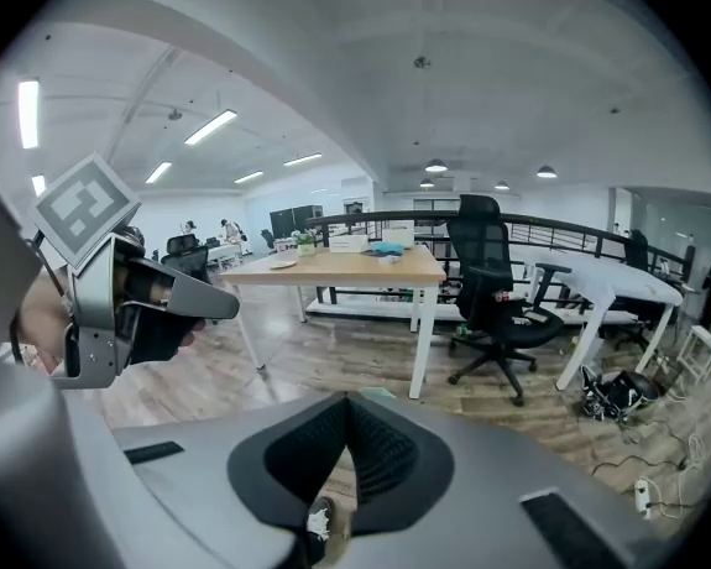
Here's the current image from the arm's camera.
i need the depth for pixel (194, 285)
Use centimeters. Pixel (194, 285) has a depth from the camera of 11.6 cm.
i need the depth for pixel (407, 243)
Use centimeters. Pixel (407, 243) has a depth from the camera of 118.0 cm.
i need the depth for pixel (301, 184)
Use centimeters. Pixel (301, 184) has a depth from the camera of 519.2 cm.
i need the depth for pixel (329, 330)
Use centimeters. Pixel (329, 330) has a depth from the camera of 167.3 cm.
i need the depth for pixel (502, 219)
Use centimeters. Pixel (502, 219) has a depth from the camera of 119.8 cm.
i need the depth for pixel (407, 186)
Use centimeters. Pixel (407, 186) has a depth from the camera of 559.1 cm.
